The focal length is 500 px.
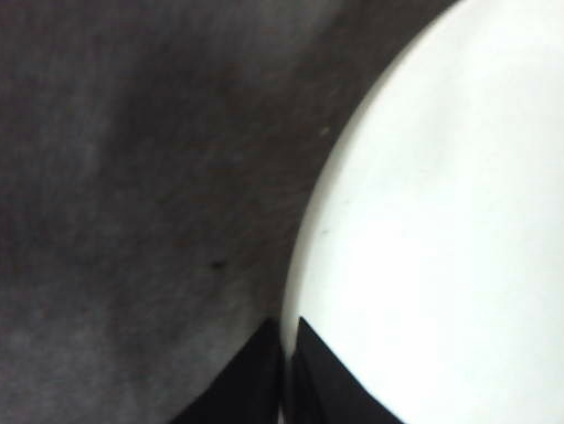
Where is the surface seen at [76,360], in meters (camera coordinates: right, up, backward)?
(-0.052, -0.038, -0.129)

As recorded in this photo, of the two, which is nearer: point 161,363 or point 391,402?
point 161,363

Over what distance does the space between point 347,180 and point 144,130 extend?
52 millimetres

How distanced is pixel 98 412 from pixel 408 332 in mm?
95

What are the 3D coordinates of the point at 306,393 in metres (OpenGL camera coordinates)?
(0.004, -0.033, -0.091)

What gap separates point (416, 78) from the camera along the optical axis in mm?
132

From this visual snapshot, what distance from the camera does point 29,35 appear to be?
111 mm

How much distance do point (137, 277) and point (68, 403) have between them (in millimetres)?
36

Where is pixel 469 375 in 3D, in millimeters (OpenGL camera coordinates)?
(67, -58, -178)

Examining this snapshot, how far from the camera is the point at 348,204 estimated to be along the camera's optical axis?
5.37 inches

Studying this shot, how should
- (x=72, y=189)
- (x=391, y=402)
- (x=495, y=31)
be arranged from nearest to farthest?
1. (x=72, y=189)
2. (x=495, y=31)
3. (x=391, y=402)

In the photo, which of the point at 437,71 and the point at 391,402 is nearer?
the point at 437,71

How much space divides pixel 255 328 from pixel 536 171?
11.0cm

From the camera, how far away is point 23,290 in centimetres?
12.1

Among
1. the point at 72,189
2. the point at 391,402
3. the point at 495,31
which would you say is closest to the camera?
the point at 72,189

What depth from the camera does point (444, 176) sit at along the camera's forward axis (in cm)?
15.6

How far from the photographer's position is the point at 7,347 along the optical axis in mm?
122

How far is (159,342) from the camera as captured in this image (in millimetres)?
136

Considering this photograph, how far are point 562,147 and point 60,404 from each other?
17.6cm

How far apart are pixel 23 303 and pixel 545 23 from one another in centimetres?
16.3

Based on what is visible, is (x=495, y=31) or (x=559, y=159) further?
(x=559, y=159)

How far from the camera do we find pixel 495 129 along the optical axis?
0.523ft

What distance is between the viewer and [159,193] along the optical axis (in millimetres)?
129
